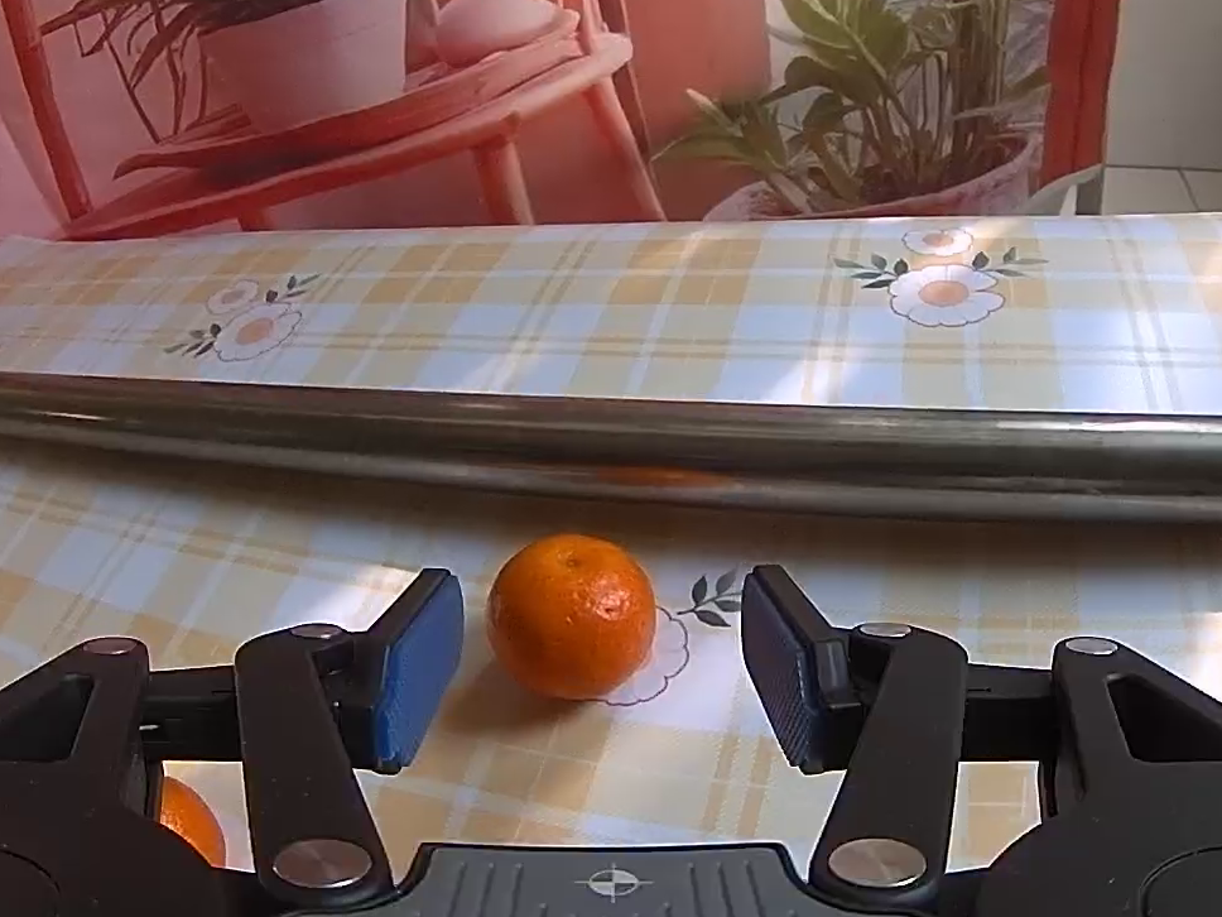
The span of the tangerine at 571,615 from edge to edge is 38 mm.
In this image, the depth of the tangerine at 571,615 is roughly 198 mm.
